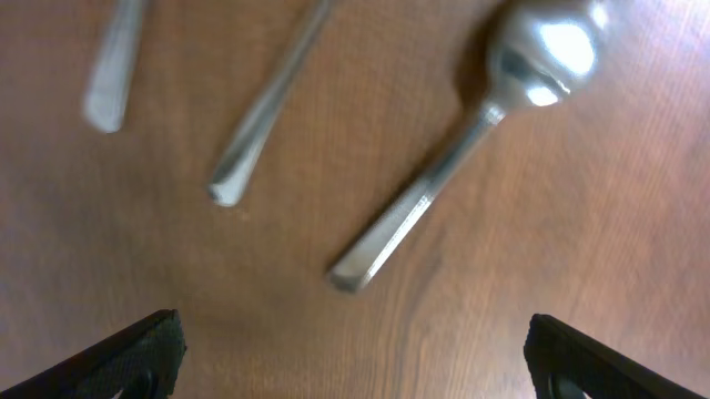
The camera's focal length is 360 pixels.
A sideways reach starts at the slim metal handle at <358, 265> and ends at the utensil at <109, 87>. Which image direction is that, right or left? left
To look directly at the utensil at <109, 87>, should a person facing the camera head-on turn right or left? right
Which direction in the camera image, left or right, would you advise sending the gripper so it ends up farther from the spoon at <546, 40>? left
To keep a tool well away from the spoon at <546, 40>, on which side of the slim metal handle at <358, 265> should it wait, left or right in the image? left
